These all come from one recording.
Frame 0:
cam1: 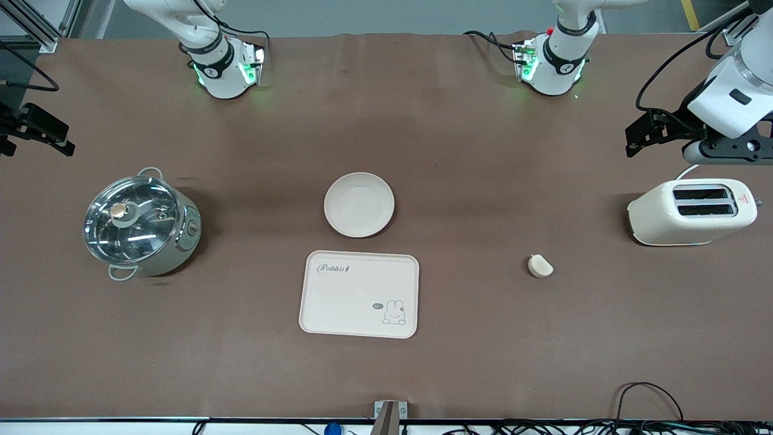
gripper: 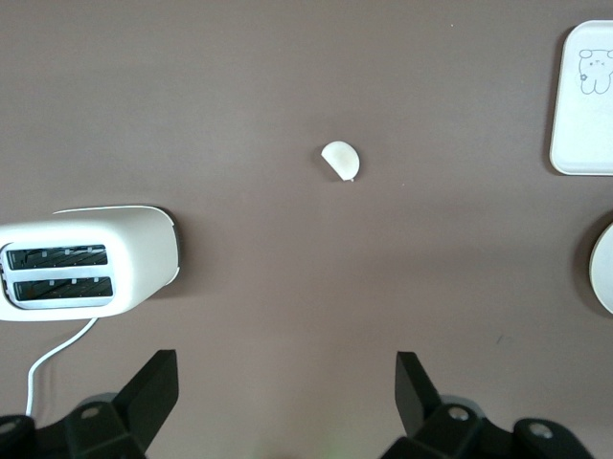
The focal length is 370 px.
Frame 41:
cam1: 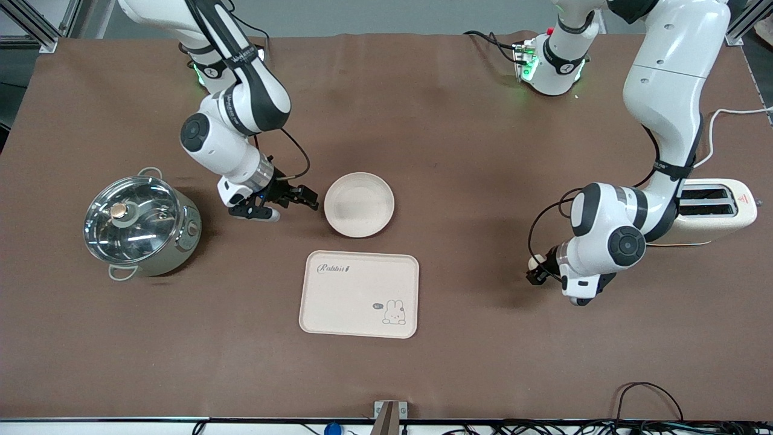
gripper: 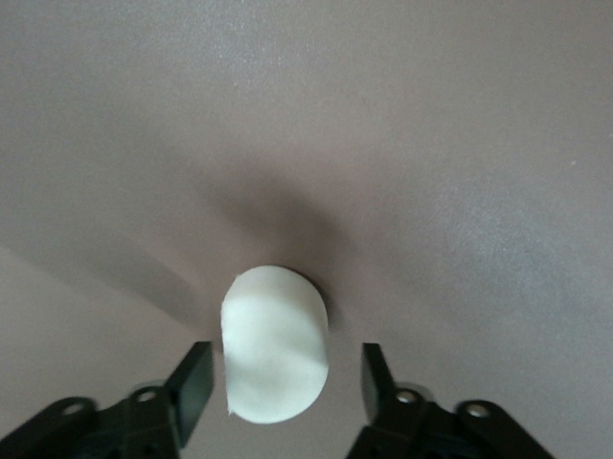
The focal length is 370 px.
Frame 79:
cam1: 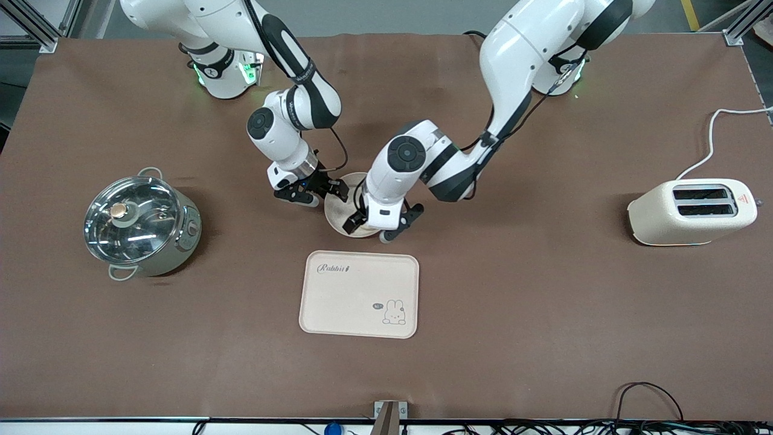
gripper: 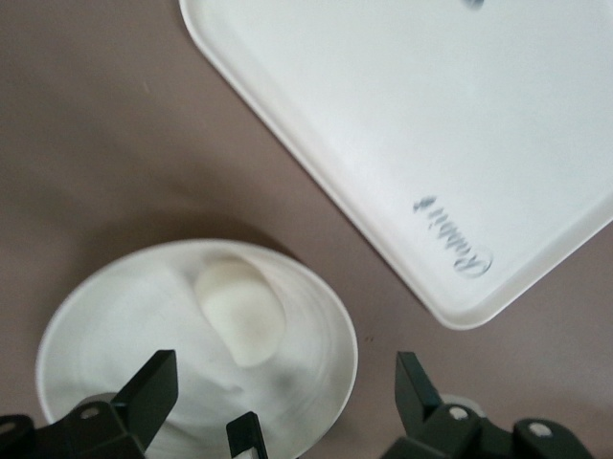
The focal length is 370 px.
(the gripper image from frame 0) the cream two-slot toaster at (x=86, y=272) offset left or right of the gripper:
Left by 27.7 cm.
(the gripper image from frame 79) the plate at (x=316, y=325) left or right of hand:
Right.
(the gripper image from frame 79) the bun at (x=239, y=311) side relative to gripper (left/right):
Left.
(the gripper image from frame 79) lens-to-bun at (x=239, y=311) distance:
23.6 cm.
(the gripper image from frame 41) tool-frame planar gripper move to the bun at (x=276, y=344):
Left by 0.2 cm, up by 2.2 cm.
